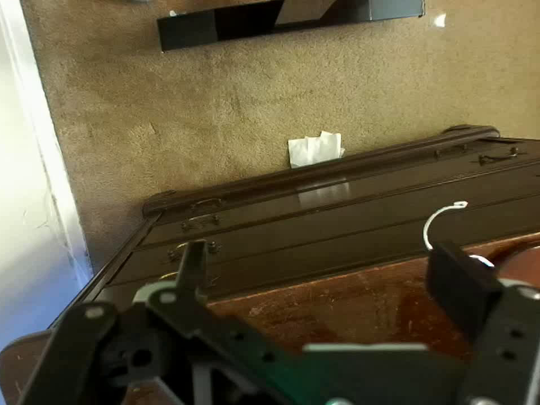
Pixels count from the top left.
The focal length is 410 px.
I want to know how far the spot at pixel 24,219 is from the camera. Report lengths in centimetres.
85.2 cm
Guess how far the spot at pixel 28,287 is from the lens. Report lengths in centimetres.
82.4 cm
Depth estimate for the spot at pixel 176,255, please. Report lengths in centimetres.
58.4 cm
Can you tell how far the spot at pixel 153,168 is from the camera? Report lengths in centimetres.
107.6 cm
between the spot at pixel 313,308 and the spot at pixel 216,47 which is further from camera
the spot at pixel 216,47
